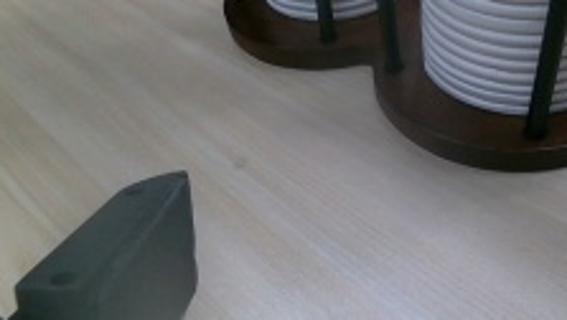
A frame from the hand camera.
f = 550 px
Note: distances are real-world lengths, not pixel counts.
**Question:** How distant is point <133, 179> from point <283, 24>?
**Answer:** about 9.8cm

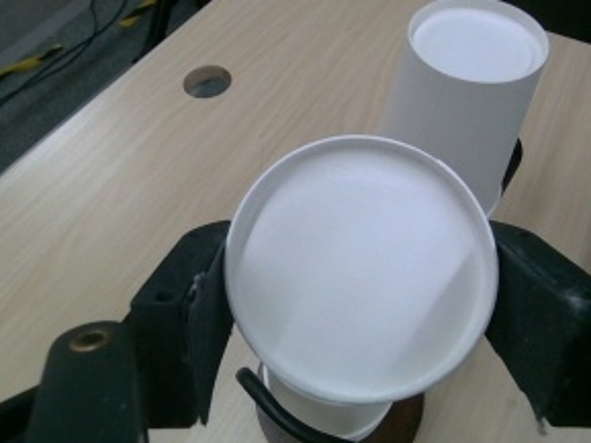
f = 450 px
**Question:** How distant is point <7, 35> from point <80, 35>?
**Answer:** about 22.2cm

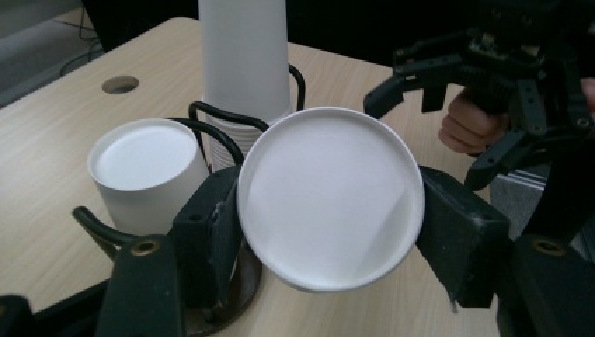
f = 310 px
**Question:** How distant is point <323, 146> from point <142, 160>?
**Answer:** about 11.1cm

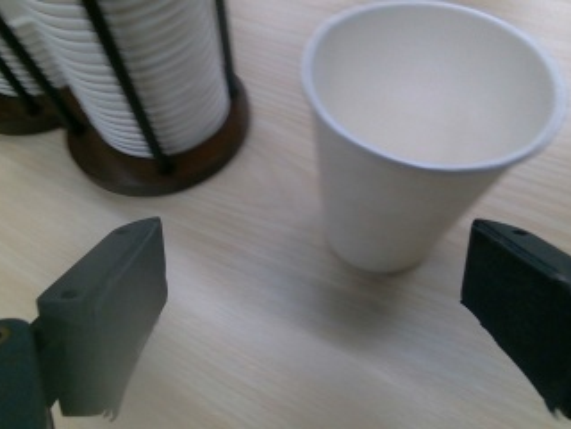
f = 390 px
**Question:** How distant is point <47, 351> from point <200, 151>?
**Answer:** about 15.3cm

